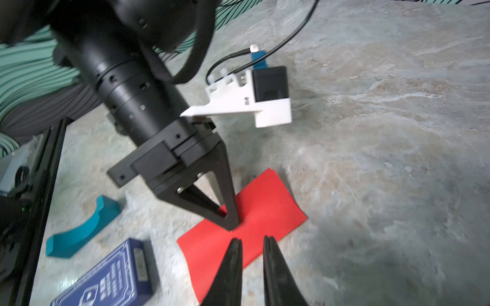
[request] If every pixel's x is replaced by image width minus x, does the barcode then sit to the left or right of the teal block at (63, 243)?
1. right 2. left
[reply] 2. left
[request] In the camera image, the barcode is absent from which side of the teal block at (63, 243): left or right?
1. left 2. right
[reply] 1. left
